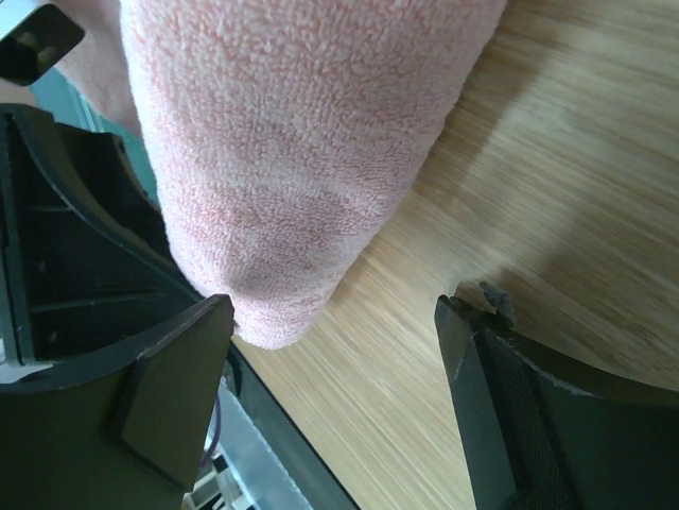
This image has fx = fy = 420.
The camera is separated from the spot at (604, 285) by 10.2 centimetres.
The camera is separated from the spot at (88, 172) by 23.2 centimetres.
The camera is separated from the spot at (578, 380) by 7.5 centimetres.
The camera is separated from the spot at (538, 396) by 7.8 centimetres.
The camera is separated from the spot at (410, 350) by 18.0 centimetres.
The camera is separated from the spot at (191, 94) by 9.2 centimetres.
